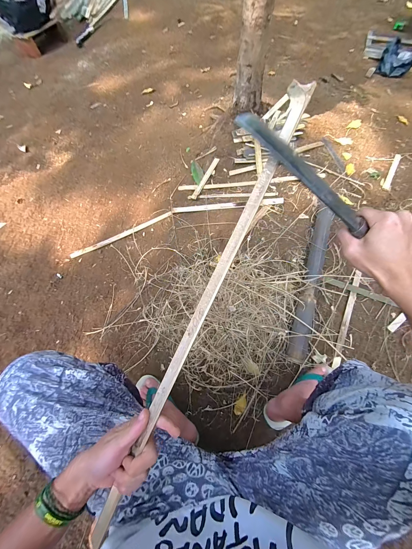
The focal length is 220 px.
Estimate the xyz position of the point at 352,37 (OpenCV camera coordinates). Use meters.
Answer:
(1.125, -1.802, 1.781)

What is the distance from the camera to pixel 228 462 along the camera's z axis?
447 mm

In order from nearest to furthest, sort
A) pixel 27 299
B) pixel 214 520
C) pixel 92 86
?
pixel 214 520 → pixel 27 299 → pixel 92 86

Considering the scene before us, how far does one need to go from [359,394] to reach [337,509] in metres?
0.157

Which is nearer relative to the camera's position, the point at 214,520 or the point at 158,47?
the point at 214,520

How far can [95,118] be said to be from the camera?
57.41 inches

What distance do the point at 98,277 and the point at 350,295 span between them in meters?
1.006

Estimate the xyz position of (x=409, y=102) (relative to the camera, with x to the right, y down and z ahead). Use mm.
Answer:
(1236, -1040, 1382)

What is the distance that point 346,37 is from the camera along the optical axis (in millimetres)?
1796

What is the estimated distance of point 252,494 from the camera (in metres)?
0.378

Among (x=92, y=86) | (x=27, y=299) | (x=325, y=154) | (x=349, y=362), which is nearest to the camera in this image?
(x=349, y=362)

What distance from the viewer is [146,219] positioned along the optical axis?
1058mm

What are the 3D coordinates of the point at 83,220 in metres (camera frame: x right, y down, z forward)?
(-0.577, -0.248, 1.092)

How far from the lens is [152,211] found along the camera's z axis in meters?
1.068

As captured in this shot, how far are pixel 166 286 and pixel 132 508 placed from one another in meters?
0.635

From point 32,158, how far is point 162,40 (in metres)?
1.495

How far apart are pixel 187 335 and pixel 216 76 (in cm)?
186.9

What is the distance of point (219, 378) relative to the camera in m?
0.718

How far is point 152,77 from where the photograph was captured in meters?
1.664

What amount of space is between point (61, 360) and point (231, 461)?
40.7cm

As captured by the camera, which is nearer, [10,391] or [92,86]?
[10,391]

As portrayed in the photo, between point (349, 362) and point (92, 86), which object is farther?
point (92, 86)

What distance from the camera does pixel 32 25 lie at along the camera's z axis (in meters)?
1.826
